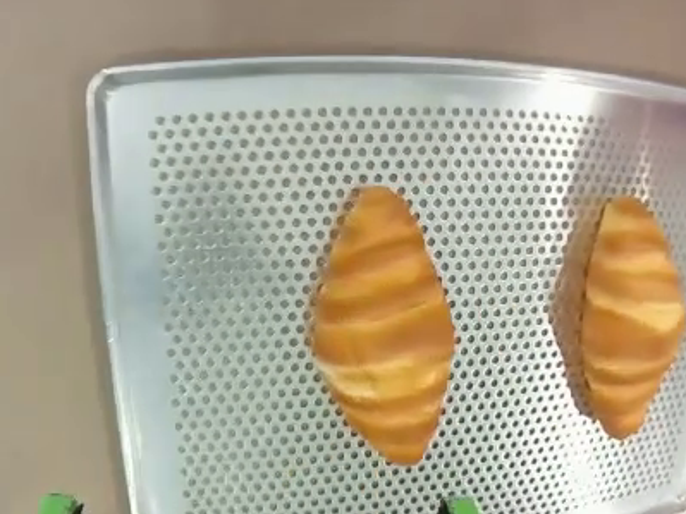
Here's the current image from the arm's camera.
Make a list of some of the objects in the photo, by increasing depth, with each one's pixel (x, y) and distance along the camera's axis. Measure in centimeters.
1. golden brown croissant: [382, 330], 28.6 cm
2. golden brown croissant: [633, 322], 30.1 cm

